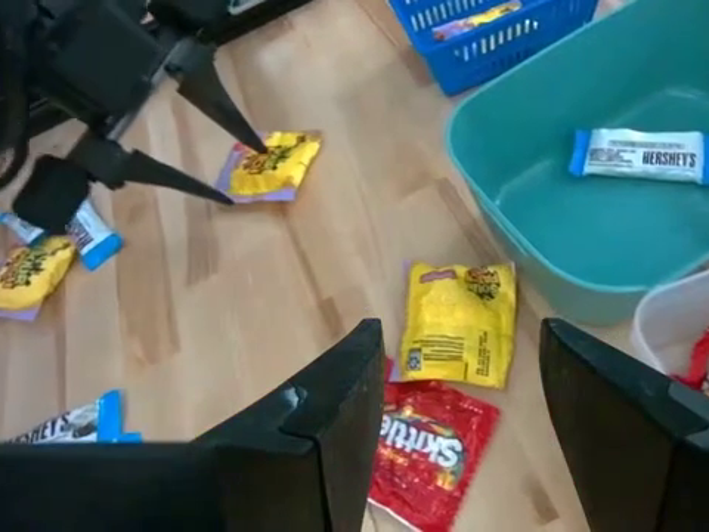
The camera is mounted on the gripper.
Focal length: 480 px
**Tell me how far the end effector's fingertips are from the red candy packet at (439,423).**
164 millimetres.

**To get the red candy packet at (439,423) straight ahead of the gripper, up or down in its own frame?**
Down.

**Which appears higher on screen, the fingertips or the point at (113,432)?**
The fingertips.

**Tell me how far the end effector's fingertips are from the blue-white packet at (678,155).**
249 millimetres.

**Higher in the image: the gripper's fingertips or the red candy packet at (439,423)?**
The gripper's fingertips.

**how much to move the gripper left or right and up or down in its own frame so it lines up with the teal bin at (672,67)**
153 millimetres right, 66 millimetres up.

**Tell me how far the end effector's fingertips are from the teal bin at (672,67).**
300 millimetres.

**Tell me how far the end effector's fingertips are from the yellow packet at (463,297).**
171 millimetres.

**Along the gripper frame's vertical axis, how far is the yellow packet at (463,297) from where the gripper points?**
61 millimetres down.

